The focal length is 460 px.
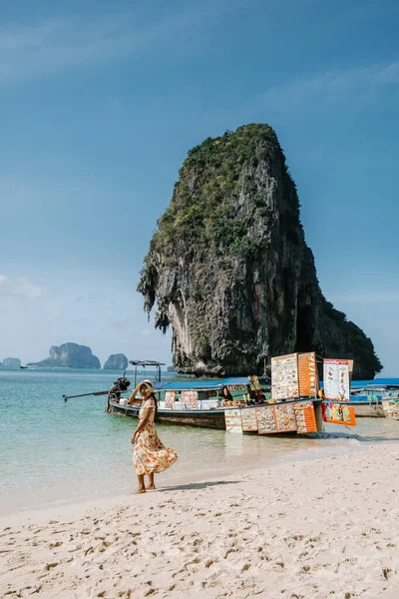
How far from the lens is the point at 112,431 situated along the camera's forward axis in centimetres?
1636

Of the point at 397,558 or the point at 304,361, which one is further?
the point at 304,361

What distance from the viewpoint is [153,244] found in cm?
5403

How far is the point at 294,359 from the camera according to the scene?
46.1 feet

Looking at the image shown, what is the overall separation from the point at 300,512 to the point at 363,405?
18.7 meters

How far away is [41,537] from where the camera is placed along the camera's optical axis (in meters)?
4.96

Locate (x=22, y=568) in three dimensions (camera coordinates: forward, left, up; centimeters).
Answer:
(405, 157, -238)

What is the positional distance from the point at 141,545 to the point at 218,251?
4509 centimetres

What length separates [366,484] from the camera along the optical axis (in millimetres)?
6695

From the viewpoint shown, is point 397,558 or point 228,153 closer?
point 397,558

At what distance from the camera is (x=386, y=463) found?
29.2 feet

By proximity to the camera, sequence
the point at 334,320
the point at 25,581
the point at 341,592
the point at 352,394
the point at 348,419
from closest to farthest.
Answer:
the point at 341,592, the point at 25,581, the point at 348,419, the point at 352,394, the point at 334,320

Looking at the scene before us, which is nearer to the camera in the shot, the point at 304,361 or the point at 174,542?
the point at 174,542

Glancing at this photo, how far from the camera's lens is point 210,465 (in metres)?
10.5

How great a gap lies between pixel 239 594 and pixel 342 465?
6.44 metres

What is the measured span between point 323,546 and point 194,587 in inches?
47.5

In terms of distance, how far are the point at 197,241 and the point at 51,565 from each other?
46607 millimetres

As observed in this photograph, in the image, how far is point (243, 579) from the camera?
11.1 feet

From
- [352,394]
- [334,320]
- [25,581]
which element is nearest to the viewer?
[25,581]

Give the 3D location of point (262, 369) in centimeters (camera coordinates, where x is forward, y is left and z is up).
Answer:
(4672, -646, -718)

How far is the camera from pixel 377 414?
855 inches

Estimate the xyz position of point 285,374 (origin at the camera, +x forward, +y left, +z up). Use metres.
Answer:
(14.32, -2.70, -2.36)

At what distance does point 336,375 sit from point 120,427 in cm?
852
